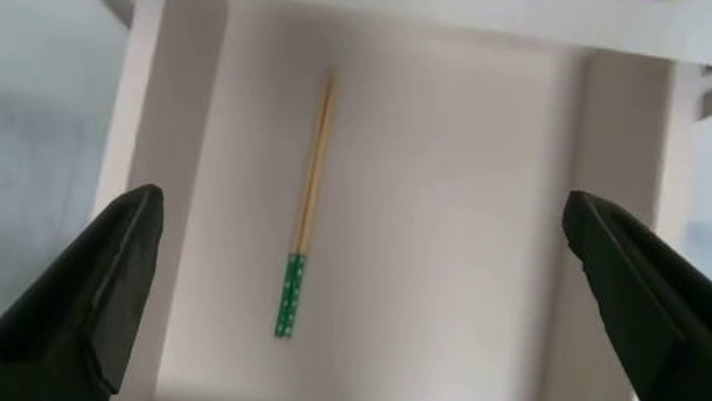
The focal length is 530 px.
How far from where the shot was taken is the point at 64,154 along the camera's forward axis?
817 millimetres

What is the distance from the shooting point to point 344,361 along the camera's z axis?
441mm

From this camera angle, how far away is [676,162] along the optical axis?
0.333 meters

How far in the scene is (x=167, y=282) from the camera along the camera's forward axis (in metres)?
0.420

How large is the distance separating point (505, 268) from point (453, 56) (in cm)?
18.2

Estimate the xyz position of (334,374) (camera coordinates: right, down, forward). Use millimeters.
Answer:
(-19, 145, 440)

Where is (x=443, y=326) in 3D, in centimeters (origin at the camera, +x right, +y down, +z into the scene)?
(7.2, 10.6, 44.5)

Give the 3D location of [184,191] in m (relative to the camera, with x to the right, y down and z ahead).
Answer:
(-0.137, -0.007, 0.418)

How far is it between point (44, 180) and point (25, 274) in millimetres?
152

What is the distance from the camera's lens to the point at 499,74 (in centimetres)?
45.1

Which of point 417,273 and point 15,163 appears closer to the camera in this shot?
point 417,273

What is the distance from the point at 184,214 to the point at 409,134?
0.653ft

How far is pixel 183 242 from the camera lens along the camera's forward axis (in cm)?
44.2

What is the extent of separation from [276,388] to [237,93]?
0.249m

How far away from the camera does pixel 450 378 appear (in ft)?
1.447

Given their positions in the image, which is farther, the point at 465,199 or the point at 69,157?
the point at 69,157

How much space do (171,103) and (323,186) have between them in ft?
0.483

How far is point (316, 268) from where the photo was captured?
0.449m

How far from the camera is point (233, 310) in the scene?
0.442m

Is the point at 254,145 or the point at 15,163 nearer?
the point at 254,145

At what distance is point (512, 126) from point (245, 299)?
0.270m
